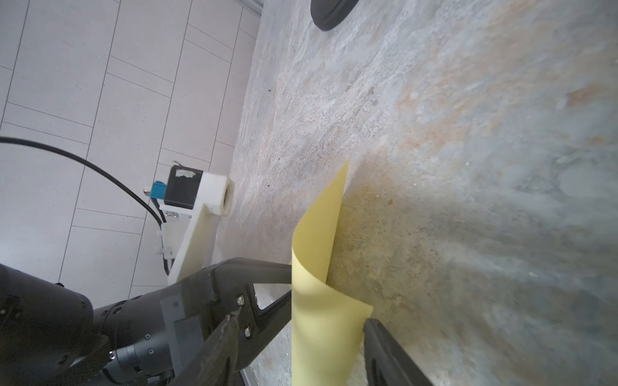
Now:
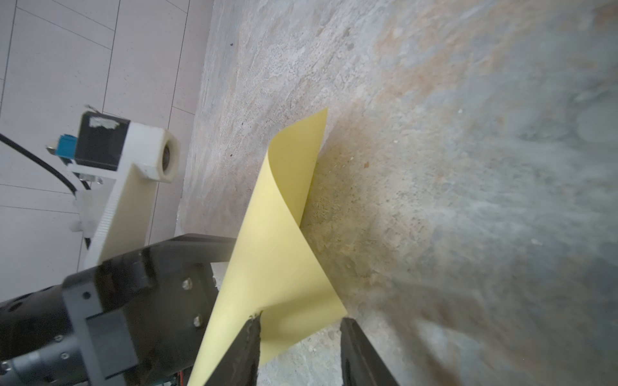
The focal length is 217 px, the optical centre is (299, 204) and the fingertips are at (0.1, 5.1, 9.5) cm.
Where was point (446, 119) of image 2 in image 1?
[456, 169]
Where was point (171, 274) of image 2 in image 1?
[229, 291]
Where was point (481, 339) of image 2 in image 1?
[492, 356]
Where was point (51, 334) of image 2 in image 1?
[143, 333]
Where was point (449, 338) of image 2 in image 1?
[465, 355]
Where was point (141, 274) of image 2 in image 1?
[209, 290]
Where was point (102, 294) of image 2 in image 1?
[185, 304]
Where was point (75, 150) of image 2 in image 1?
[164, 193]
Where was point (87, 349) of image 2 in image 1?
[173, 345]
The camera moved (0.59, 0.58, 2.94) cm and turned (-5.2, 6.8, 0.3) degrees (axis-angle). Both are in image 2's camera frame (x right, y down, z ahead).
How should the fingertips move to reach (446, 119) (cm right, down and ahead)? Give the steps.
In image 1: (456, 169)
Lens distortion: small, but non-square pixels can throw off triangulation
Estimated depth: about 9.8 cm
Right of the camera: about 6.7 cm
Down from the camera: about -3.6 cm
Offset = (right, down, depth) - fingertips = (6.7, -3.6, 9.8) - (0.1, 5.1, 9.5) = (6.6, -8.7, 0.3) cm
Would closing now pinch that exact spot? no
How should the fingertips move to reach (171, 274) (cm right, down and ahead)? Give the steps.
In image 1: (229, 291)
Lens distortion: small
Without the rotation = (229, 291) rotated by (5.2, -6.8, -0.3) degrees = (203, 273)
Shift in x = 203 - 171 = 32 px
Pixels from centre = 203 - 299 = -96 px
Depth = (focal length * move right - pixels from centre * move ahead) / shift = (217 * 0.59 - (-96) * 2.94) / 32 = (128.03 - (-282.24)) / 32 = 410.27 / 32 = 12.8 cm
Right of the camera: about -7.5 cm
Down from the camera: about 3.8 cm
Offset = (right, down, depth) - fingertips = (-7.5, 3.8, 12.8) - (0.1, 5.1, 9.5) = (-7.6, -1.3, 3.3) cm
Would closing now pinch that exact spot? no
